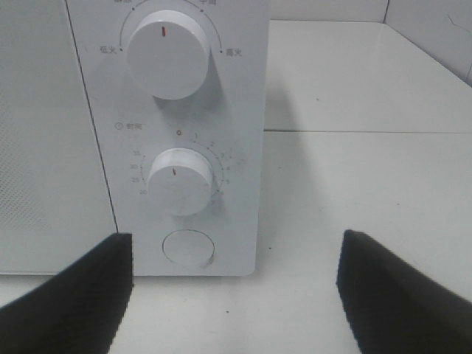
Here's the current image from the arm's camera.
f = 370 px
If paint floods the photo upward from the bottom, does the round knob @ [167, 49] stay clear of it longer than the round button @ [187, 247]? Answer: yes
If the round knob @ [167, 49] and the round button @ [187, 247] were towed in a line straight toward the camera, would the round button @ [187, 247] be in front? Answer: no
